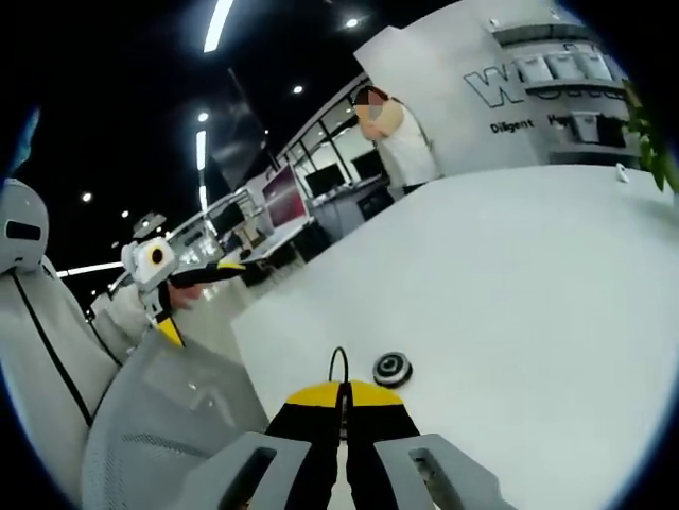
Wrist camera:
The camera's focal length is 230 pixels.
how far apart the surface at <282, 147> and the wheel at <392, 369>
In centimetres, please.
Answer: My estimate is 467.0cm.
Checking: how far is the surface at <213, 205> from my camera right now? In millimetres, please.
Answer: Close to 4201mm.
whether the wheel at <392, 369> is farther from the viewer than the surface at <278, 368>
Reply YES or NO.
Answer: NO
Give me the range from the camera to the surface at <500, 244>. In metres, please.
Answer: Somewhere near 0.343m.
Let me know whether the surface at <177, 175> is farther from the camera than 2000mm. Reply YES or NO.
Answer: YES
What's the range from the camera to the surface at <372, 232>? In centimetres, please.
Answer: Its depth is about 73.0cm.
